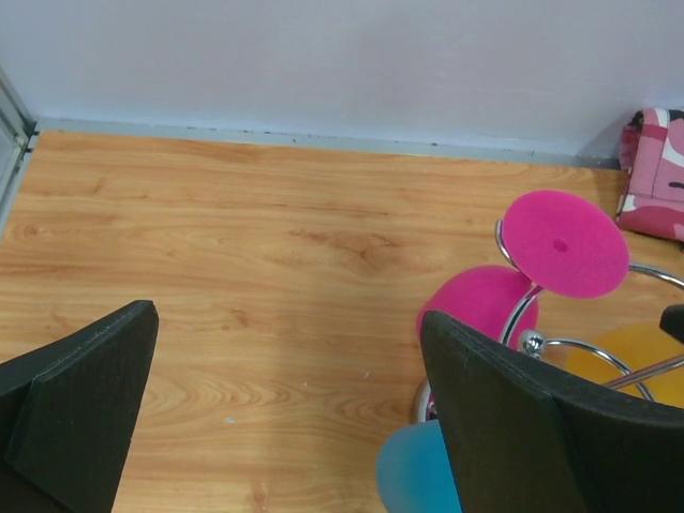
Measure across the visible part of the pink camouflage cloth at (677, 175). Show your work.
True size ≈ 15.2 cm
Edges: (675, 239), (680, 111)
Apparent size = √((680 - 675)² + (239 - 111)²) = 128 px
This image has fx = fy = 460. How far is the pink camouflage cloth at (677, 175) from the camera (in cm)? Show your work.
Depth = focal length × true size / apparent size = 460 × 15.2 / 128 = 54.6 cm
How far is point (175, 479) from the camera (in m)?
0.426
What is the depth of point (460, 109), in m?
0.587
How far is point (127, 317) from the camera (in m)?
0.129
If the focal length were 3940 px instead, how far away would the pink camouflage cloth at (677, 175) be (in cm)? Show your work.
Depth = focal length × true size / apparent size = 3940 × 15.2 / 128 = 467.9 cm
